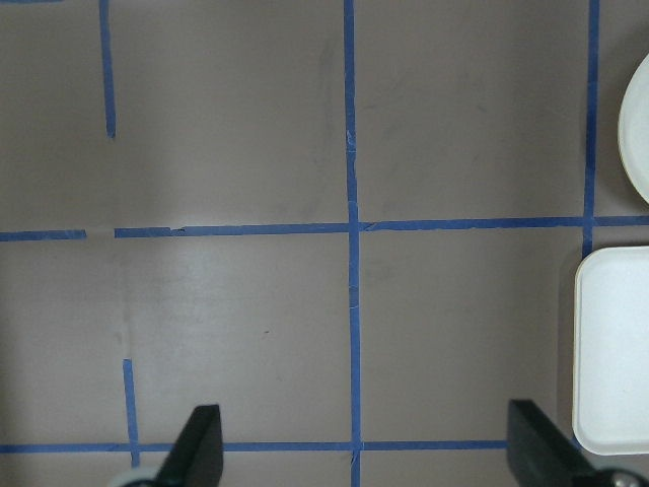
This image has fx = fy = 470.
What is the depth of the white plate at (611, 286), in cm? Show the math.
Real size ≈ 22.1 cm
Edge pixels: (610, 249), (610, 454)
Size in the image = 454 - 249 = 205 px
Distance from the camera = focal length · real size / size in the image = 470 · 22.1 / 205 = 50.7 cm
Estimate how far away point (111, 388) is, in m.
0.517
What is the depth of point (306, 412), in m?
0.513
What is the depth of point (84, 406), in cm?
52.1
